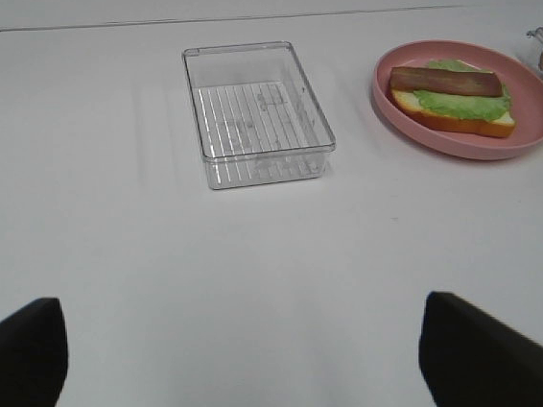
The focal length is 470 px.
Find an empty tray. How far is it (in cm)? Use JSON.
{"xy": [258, 115], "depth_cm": 56.5}
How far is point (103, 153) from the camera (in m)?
0.513
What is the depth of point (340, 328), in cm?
39.0
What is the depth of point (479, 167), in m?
0.521
